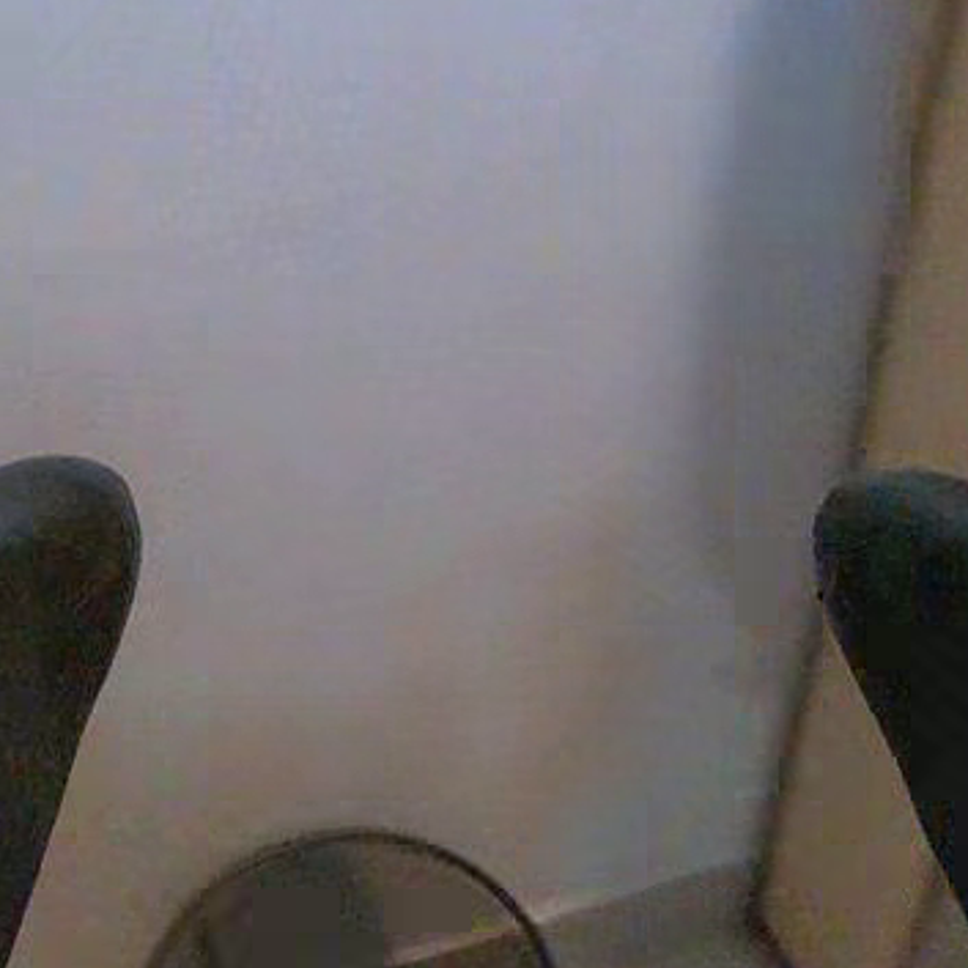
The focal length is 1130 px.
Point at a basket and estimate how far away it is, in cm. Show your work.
Pixel: (344, 952)
Opposite edges: (157, 946), (544, 946)
Span in pixels = 544 − 157 = 387 px
Real span ≈ 26.8 cm
Distance from the camera = focal length × real span ÷ span in pixels = 1130 × 26.8 ÷ 387 = 78.3 cm
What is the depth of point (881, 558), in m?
0.09
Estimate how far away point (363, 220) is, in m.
0.53
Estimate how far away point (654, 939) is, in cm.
92.2
